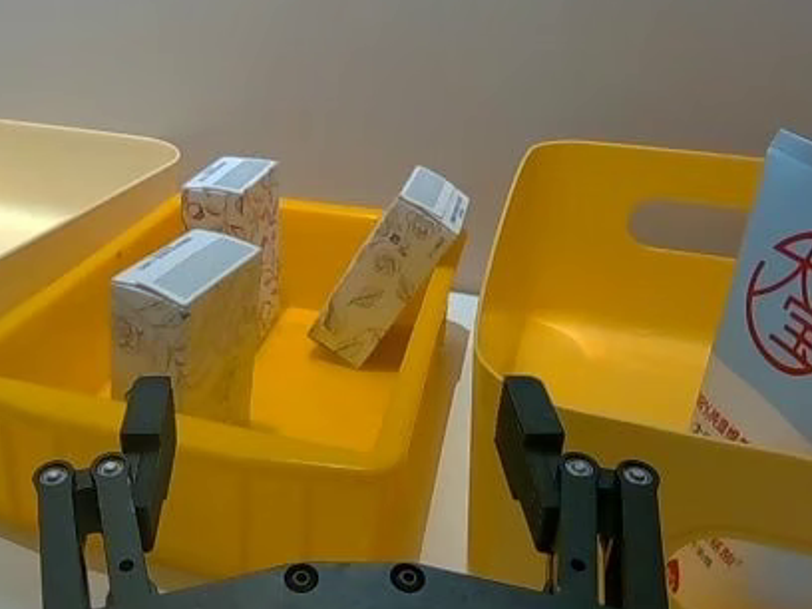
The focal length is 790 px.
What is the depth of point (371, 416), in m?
0.392
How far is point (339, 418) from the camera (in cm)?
39.1
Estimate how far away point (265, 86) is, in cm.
53.7
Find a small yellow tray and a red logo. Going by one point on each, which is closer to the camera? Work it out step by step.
Small yellow tray: pixel (329, 472), depth ≈ 24.4 cm
Red logo: pixel (801, 289), depth ≈ 20.5 cm
Comparison: 20.5 < 24.4
Closer: red logo
